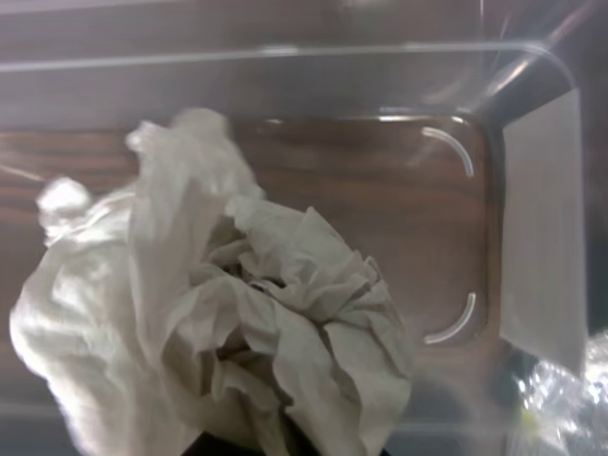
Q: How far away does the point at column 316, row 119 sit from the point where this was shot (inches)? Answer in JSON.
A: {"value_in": 7.7}
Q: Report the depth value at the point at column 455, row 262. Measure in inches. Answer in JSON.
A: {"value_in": 7.5}
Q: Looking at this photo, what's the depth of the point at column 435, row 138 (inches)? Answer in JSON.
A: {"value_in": 7.6}
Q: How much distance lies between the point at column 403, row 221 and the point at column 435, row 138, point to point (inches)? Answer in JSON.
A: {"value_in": 1.6}
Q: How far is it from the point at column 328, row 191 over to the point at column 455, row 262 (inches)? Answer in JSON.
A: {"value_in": 2.6}
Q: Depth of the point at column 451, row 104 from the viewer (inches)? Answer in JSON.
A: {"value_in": 7.3}
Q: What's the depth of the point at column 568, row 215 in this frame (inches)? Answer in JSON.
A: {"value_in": 5.4}
